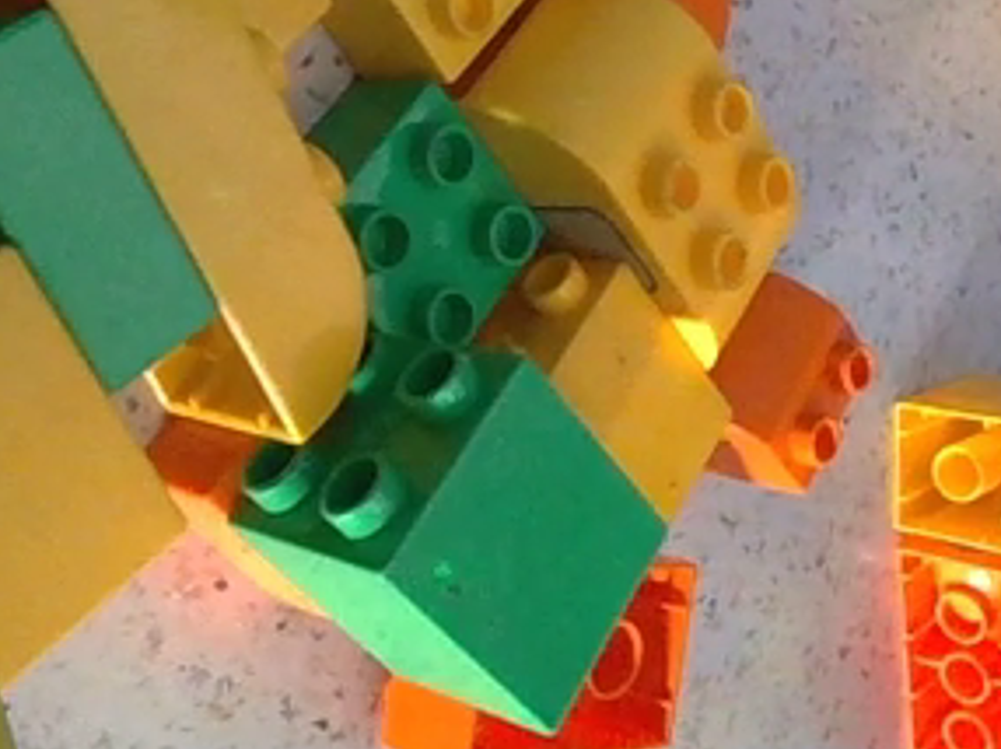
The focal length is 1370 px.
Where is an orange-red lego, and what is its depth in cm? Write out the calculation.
Location: (789, 372)
Opposite edges: (741, 477), (829, 302)
Apparent size = √((829 - 741)² + (477 - 302)²) = 196 px
Actual size ≈ 3.6 cm
Depth = focal length · actual size / apparent size = 1370 · 3.6 / 196 = 25.2 cm
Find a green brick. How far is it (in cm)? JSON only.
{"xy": [36, 169], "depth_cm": 13.7}
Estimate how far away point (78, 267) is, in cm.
14.1
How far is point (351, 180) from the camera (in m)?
0.181
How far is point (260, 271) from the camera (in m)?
0.157
